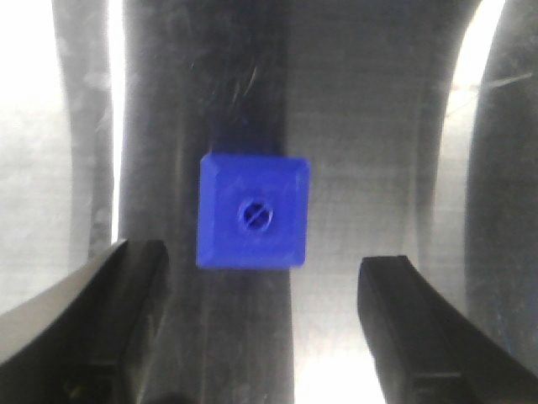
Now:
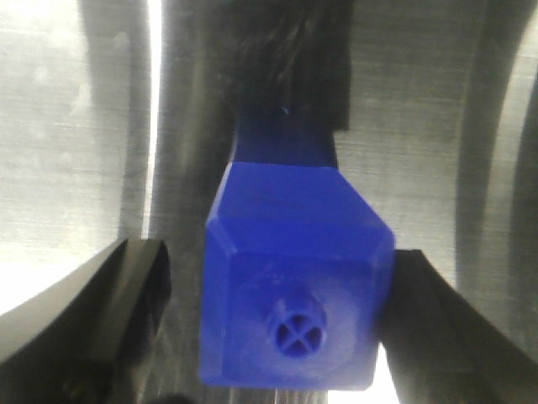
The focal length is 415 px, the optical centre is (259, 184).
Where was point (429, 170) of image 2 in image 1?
[343, 160]
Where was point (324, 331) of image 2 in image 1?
[270, 210]
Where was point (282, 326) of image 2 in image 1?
[246, 210]
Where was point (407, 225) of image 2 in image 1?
[333, 199]
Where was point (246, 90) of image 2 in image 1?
[218, 109]
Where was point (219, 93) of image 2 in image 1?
[200, 111]
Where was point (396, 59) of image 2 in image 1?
[314, 88]
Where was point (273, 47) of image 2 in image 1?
[235, 81]
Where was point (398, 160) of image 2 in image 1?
[322, 153]
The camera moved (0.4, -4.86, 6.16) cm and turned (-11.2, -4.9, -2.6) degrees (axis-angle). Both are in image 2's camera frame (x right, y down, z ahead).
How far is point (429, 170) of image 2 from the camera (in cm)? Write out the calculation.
Match in image 1: (343, 160)
Lens distortion: small
With the camera's turn undone = (343, 160) rotated by (11.2, 4.9, 2.6) degrees = (387, 80)
Parallax in y = 80 − 170 = -90 px
Pixels from centre = 80 − 184 = -104 px
Depth = (focal length × move down − pixels from centre × move ahead) ÷ parallax = (415 × (-4.86) − (-104) × 6.16) ÷ (-90) = (-2016.9 − (-640.64)) ÷ (-90) = -1376.26 ÷ (-90) = 15.3 cm
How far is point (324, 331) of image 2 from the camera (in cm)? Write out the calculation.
Match in image 1: (270, 210)
Lens distortion: small
With the camera's turn undone = (270, 210) rotated by (11.2, 4.9, 2.6) degrees = (307, 130)
Parallax in y = 130 − 331 = -201 px
Pixels from centre = 130 − 184 = -54 px
Depth = (focal length × move down − pixels from centre × move ahead) ÷ parallax = (415 × (-4.86) − (-54) × 6.16) ÷ (-201) = (-2016.9 − (-332.64)) ÷ (-201) = -1684.26 ÷ (-201) = 8.4 cm
